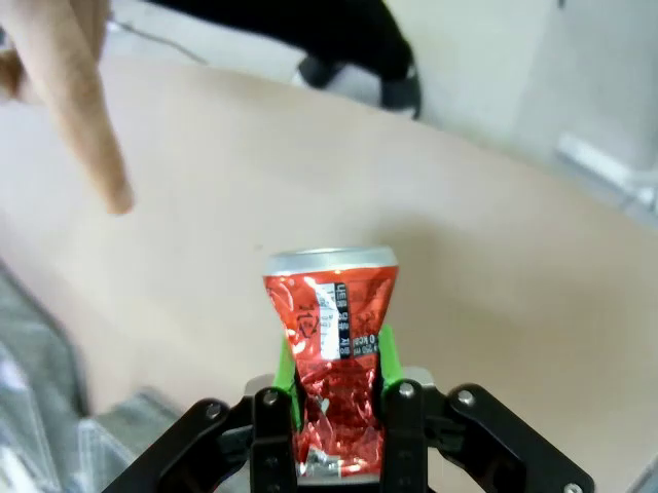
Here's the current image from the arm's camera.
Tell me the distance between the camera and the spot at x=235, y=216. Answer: Roughly 8.8in.
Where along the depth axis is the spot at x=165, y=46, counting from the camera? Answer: Roughly 51.0in.
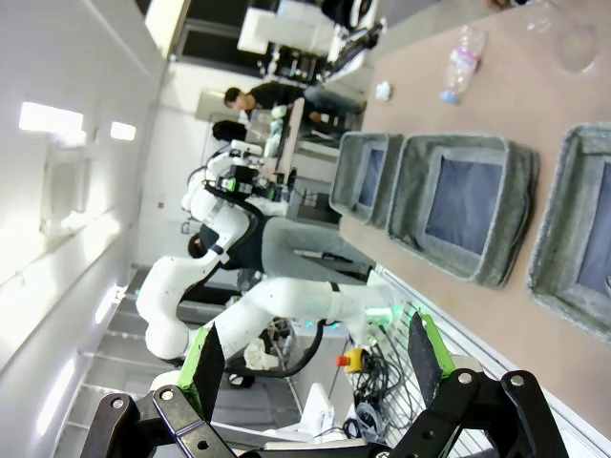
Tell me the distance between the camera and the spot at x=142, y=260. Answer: Roughly 247.0in.
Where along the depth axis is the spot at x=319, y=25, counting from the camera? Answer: Roughly 192.5in.
